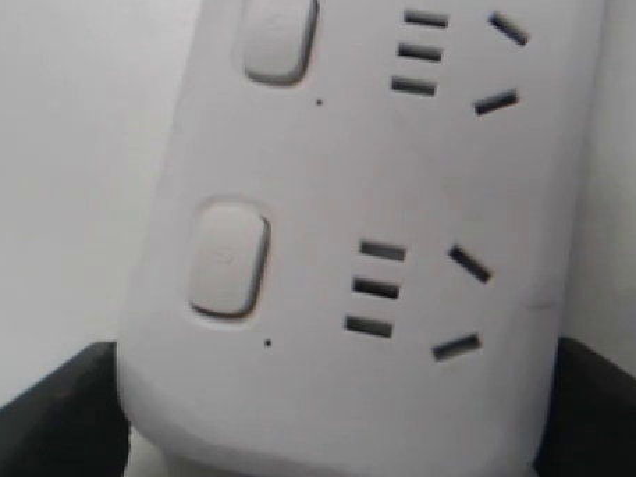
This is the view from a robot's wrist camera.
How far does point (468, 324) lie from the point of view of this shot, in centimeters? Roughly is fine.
10

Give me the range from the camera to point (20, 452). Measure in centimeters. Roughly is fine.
9

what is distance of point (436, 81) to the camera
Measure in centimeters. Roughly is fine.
11

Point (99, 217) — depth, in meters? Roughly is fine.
0.15

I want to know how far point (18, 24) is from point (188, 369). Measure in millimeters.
106

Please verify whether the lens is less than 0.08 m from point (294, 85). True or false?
False

